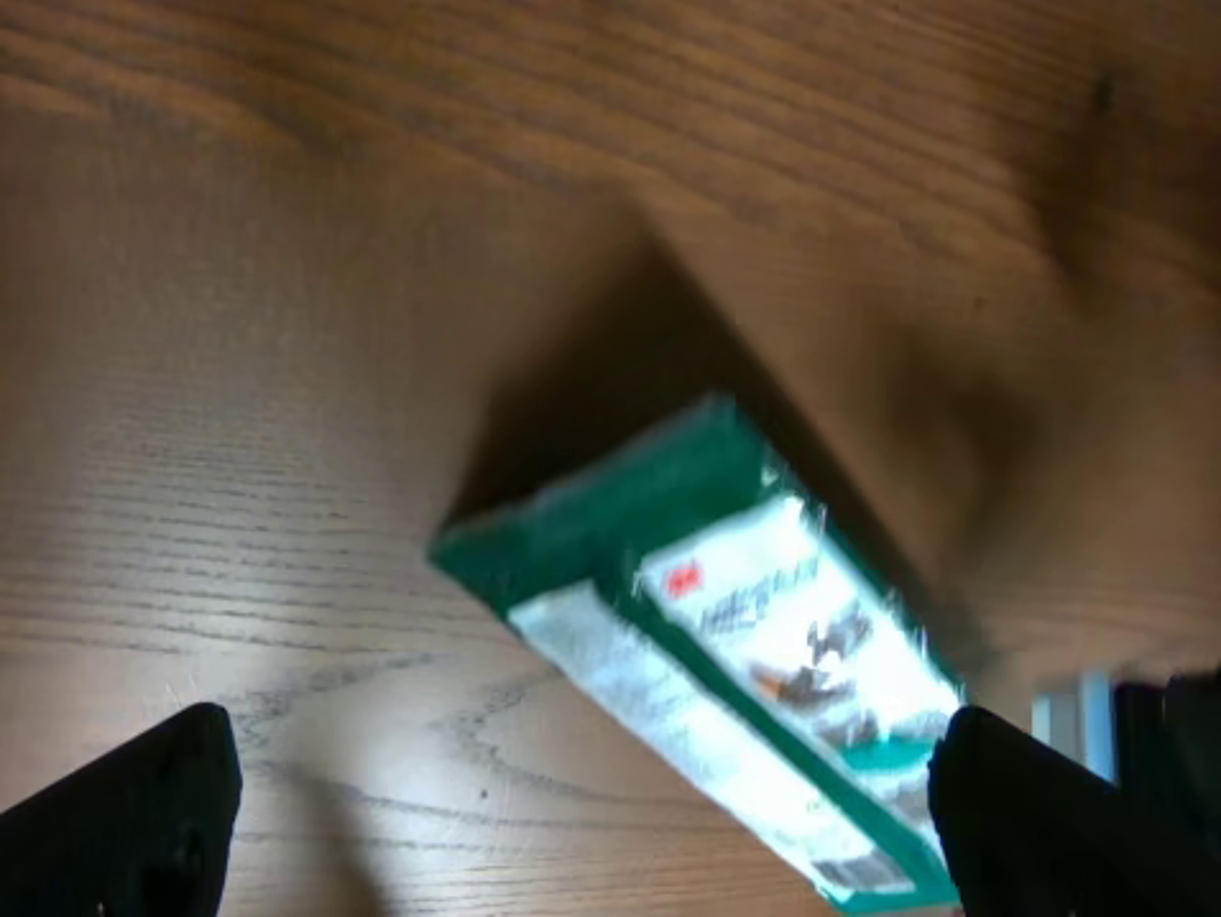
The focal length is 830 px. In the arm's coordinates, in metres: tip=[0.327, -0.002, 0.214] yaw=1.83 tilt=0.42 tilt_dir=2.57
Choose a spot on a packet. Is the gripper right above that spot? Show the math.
Packet: pixel (670, 570)
Spot straight below the gripper: (383, 445)
Offset right in the image: about 0.090 m
Offset up in the image: about -0.039 m
Image right, in the arm's axes = (cos(yaw), sin(yaw)) = (cos(1.83), sin(1.83)) = (-0.256, 0.967)
Image up, in the arm's axes = (-sin(yaw), cos(yaw)) = (-0.967, -0.256)
Move = offset right * image right + offset up * image up = 0.090 * (-0.256, 0.967) + (-0.039) * (-0.967, -0.256) = (0.015, 0.097) m
Target = tip + move = (0.327, -0.002) + (0.015, 0.097) = (0.342, 0.095) m
Distance to move = sqrt(0.015^2 + 0.097^2) = 0.098 m
Lined up (within 0.02 m)? 0.098 >= 0.02, so no
